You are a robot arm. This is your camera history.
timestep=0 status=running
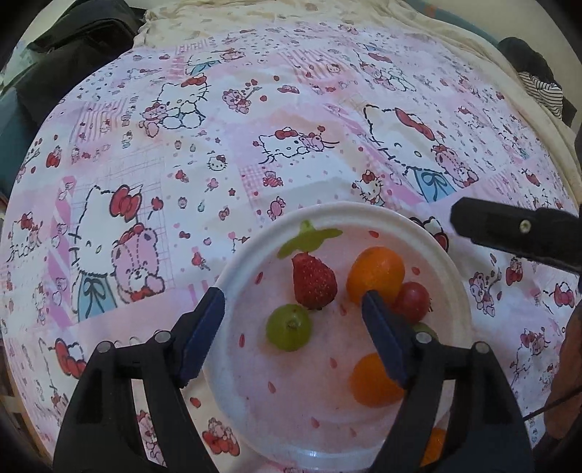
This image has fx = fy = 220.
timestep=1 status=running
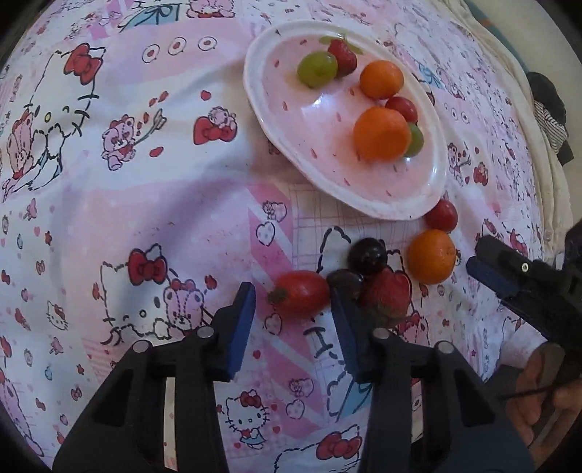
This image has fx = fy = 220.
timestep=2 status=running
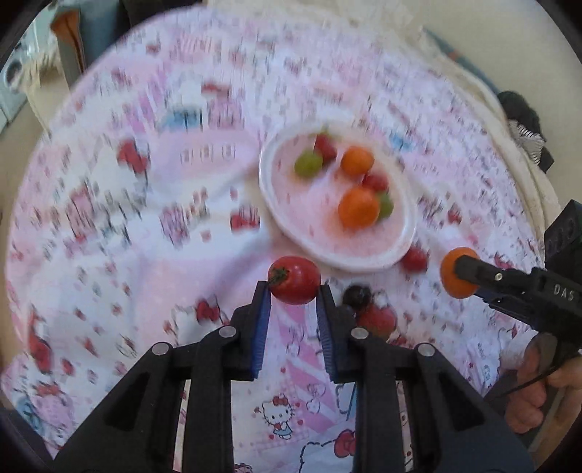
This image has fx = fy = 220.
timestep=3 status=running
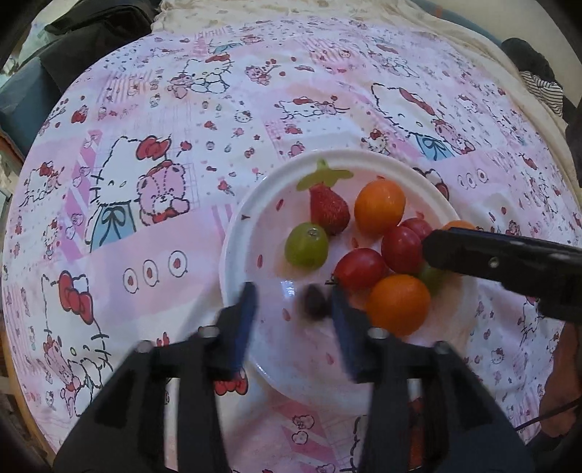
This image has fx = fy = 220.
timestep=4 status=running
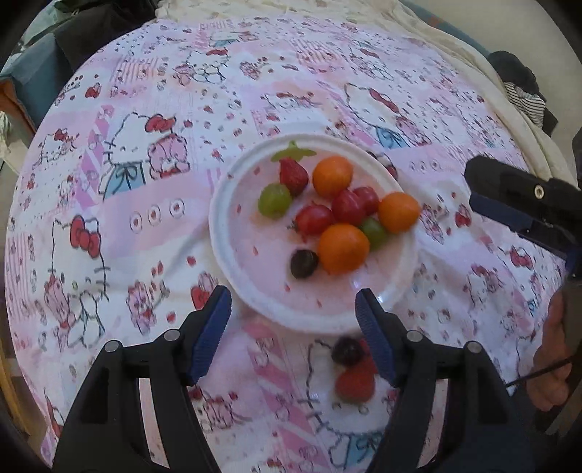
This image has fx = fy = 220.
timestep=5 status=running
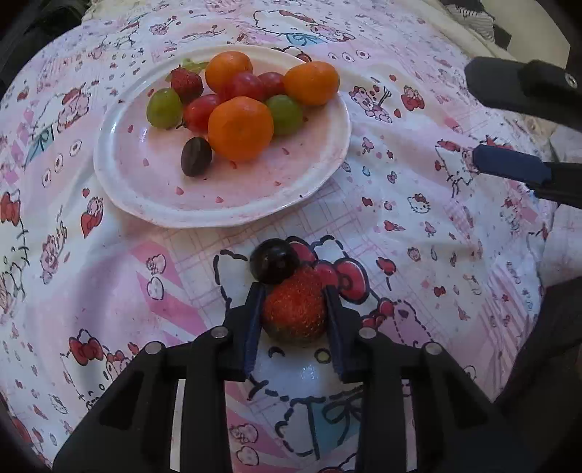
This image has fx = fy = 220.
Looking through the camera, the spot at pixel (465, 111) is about 205 mm away.
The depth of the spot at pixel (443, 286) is 126 mm.
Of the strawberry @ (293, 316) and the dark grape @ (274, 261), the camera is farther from the dark grape.
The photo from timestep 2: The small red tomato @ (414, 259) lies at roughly 222 mm from the camera.
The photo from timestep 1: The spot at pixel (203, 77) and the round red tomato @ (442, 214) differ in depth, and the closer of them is the spot at pixel (203, 77).
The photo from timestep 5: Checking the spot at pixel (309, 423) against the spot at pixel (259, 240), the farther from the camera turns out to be the spot at pixel (259, 240).
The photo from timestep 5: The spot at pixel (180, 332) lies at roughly 106 mm from the camera.
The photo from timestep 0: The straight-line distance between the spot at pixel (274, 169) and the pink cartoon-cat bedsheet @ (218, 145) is 66 mm.
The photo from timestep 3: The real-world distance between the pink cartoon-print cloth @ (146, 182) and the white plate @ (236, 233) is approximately 96 mm.
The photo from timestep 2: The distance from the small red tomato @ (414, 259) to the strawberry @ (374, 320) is 89 mm.
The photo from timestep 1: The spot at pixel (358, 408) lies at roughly 115 mm from the camera.
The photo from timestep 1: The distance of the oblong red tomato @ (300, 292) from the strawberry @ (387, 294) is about 57 mm.
